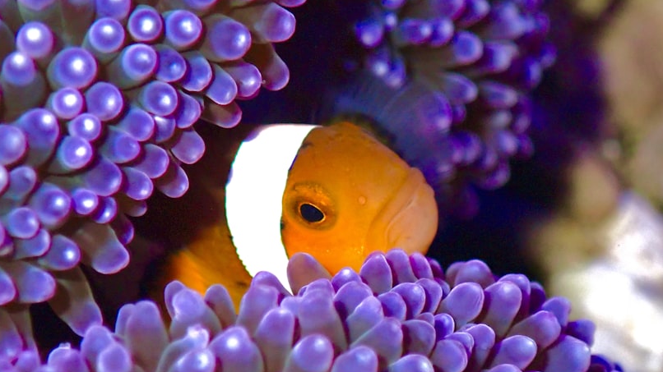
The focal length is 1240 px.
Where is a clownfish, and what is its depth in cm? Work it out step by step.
Position in the image: (292, 205)
Opposite edges: (156, 225), (425, 183)
Apparent size = sqrt((425 - 156)^2 + (225 - 183)^2) = 272 px
Real size ≈ 4.2 cm
Distance from the camera = focal length * real size / apparent size = 1240 * 4.2 / 272 = 19.1 cm
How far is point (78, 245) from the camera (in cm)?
16.7
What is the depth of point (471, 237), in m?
0.263
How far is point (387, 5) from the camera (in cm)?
20.8
